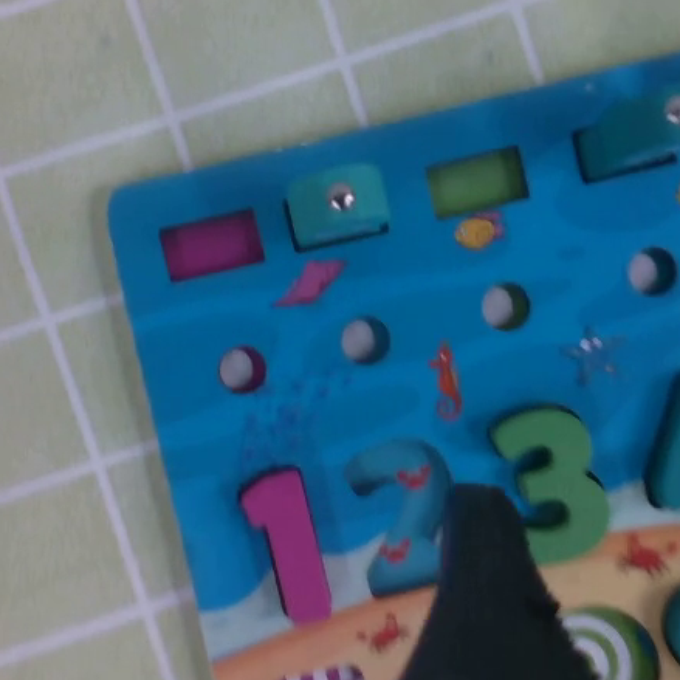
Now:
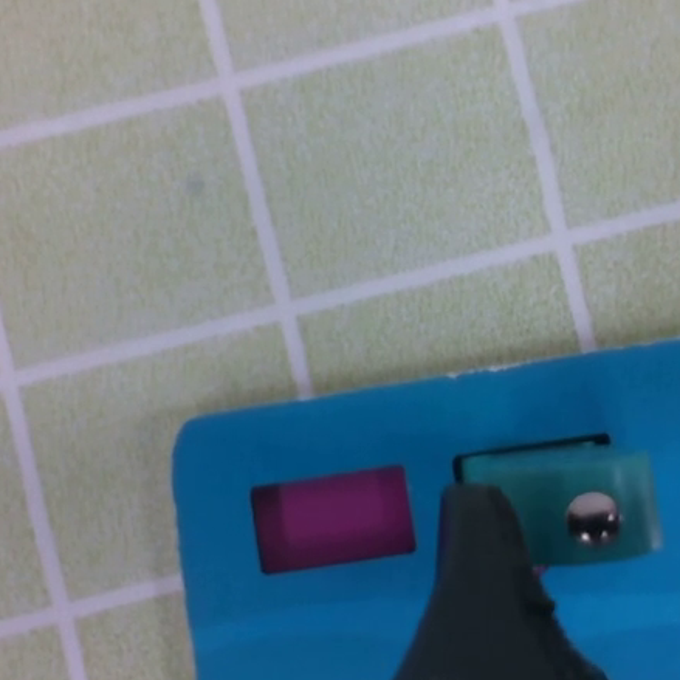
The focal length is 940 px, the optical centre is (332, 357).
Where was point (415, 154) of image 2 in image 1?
[247, 11]
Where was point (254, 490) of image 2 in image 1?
[161, 230]
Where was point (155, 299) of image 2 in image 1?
[87, 117]
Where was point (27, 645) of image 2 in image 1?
[26, 340]
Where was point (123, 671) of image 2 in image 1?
[89, 351]
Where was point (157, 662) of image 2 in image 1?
[109, 344]
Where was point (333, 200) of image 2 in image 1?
[197, 44]
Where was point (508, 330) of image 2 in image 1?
[313, 121]
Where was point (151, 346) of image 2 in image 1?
[87, 147]
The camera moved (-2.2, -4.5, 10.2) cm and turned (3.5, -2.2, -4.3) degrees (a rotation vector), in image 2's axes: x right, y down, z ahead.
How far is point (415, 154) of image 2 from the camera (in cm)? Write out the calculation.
Same point in image 1: (247, 11)
Lens distortion: small
Corrected for the turn = (247, 11) rotated by (-3.5, 2.2, 4.3) degrees = (308, 72)
Parallax in x = 308 - 415 = -107 px
Pixels from centre = 308 - 332 = -24 px
Depth = (focal length * move right - pixels from centre * move ahead) / parallax = (940 * (-2.2) - (-24) * 10.2) / (-107) = (-2068 - (-244.8)) / (-107) = -1823.2 / (-107) = 17.0 cm
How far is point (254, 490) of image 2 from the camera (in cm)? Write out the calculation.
Same point in image 1: (161, 230)
Lens distortion: small
Corrected for the turn = (161, 230) rotated by (-3.5, 2.2, 4.3) degrees = (207, 278)
Parallax in y = 278 - 490 = -212 px
Pixels from centre = 278 - 357 = -79 px
Depth = (focal length * move down - pixels from centre * move ahead) / parallax = (940 * (-4.5) - (-79) * 10.2) / (-212) = (-4230 - (-805.8)) / (-212) = -3424.2 / (-212) = 16.2 cm
